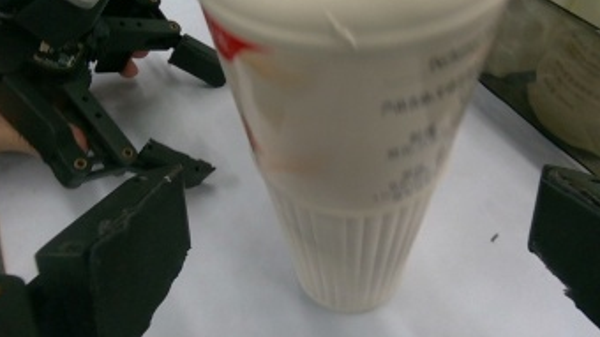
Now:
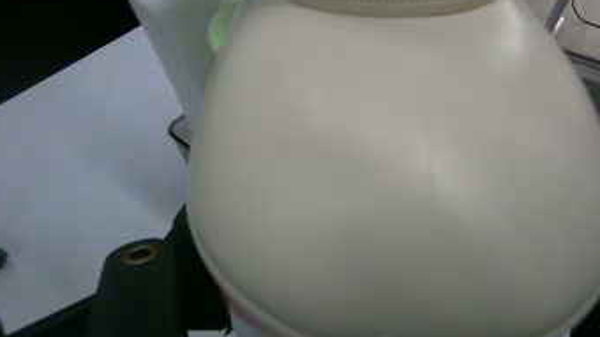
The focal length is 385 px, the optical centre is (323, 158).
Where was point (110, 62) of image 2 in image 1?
out of view
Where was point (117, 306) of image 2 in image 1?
on the gripper
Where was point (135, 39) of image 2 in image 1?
out of view
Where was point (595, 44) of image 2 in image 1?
out of view
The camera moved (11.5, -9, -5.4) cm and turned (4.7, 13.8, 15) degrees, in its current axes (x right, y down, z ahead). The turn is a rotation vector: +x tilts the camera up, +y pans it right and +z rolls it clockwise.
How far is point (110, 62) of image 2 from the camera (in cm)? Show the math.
In image 1: out of view, so can't triangulate
Estimated depth: about 46.9 cm
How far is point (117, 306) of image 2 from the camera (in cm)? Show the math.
In image 1: it moves with the camera, so can't triangulate
Estimated depth: about 6.5 cm
